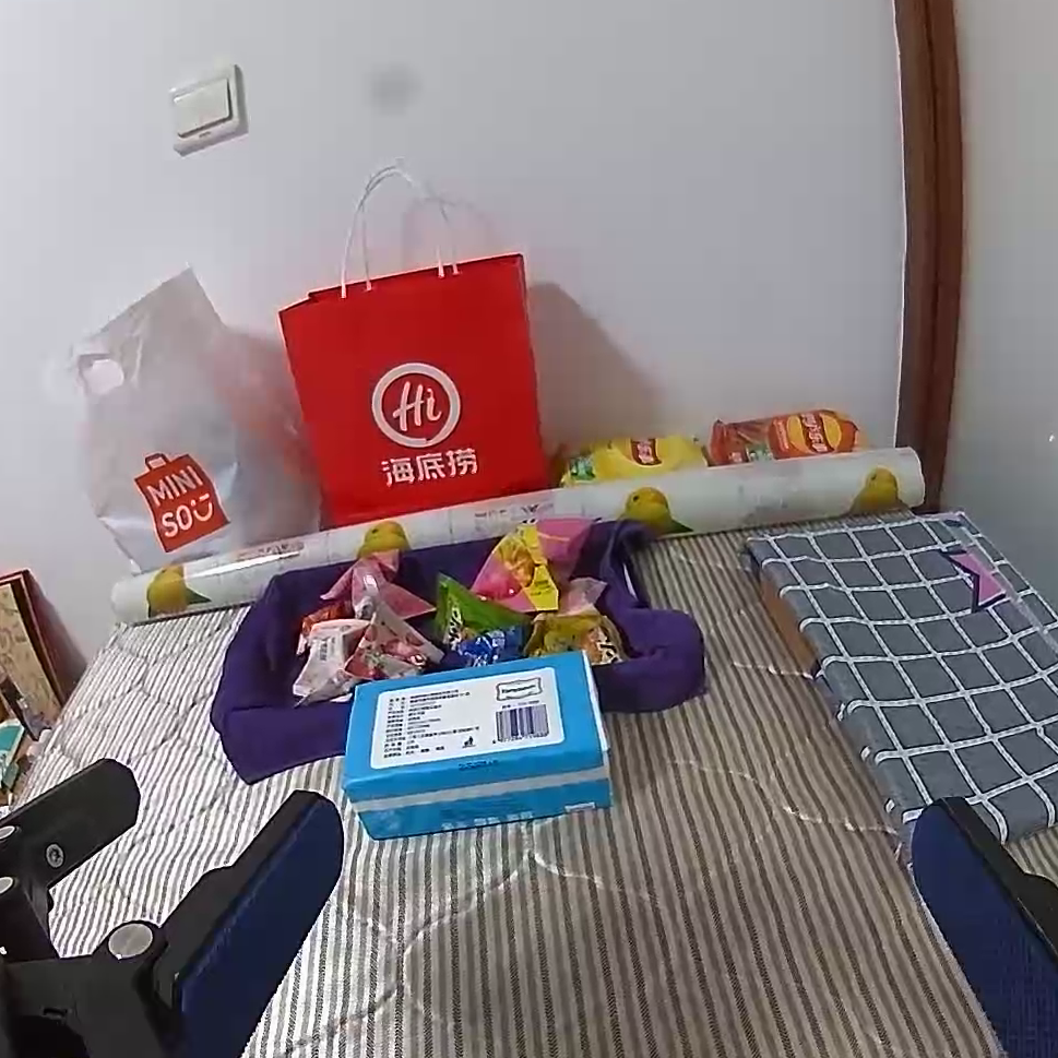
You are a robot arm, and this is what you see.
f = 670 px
Does a 0.06 m opening suffice to grasp the blue tissue box across its width?
A) Yes B) No
B
What is the depth value of the red paper bag @ (412,367)?
A) 1.958 m B) 0.301 m C) 1.049 m D) 0.562 m
D
camera to the grey checked cloth @ (958,682) distance pls
A) 0.673 m B) 0.433 m
B
